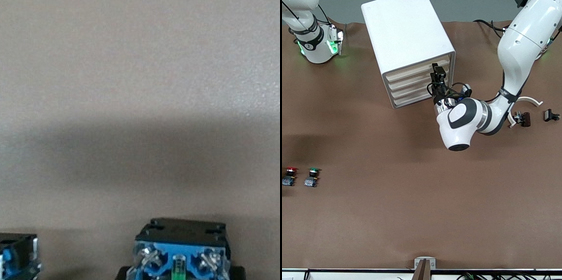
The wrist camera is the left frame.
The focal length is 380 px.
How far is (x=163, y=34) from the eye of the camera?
0.542 ft

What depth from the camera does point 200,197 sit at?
0.543 ft

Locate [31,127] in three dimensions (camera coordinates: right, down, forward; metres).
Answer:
(-0.048, -0.006, 0.181)

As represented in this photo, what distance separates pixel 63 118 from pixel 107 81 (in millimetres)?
26

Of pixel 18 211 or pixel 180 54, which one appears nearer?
pixel 180 54

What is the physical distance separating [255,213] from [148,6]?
0.335 feet

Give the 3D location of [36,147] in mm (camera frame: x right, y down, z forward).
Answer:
(-46, 3, 181)

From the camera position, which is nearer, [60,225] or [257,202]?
[257,202]

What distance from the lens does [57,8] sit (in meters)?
0.17

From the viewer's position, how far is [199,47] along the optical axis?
0.16m

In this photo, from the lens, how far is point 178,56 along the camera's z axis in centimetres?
16.4

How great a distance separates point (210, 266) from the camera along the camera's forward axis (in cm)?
13.8

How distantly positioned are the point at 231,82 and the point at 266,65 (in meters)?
0.02

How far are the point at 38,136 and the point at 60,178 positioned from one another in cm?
2.1

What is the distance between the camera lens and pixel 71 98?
0.18 meters

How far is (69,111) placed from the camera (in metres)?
0.18

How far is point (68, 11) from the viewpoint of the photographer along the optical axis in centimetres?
17.4

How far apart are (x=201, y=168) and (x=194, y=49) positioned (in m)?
0.05

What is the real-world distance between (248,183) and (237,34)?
2.55 inches

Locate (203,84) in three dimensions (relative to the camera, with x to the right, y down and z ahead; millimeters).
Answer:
(28, -24, 162)
